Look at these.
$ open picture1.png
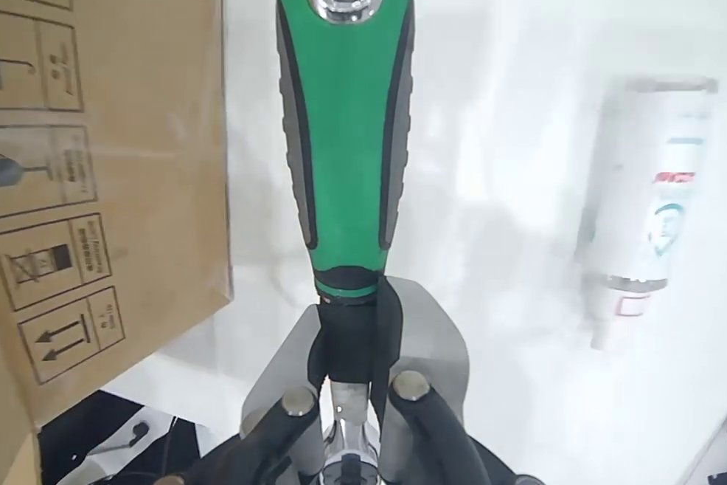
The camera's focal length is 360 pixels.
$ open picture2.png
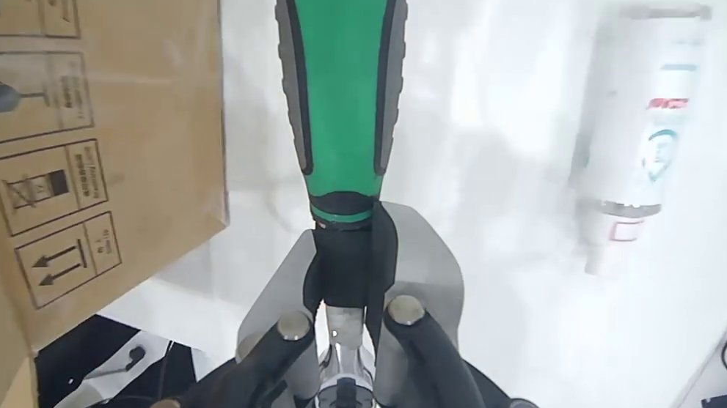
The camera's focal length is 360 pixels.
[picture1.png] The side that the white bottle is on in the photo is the right.
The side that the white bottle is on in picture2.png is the right.
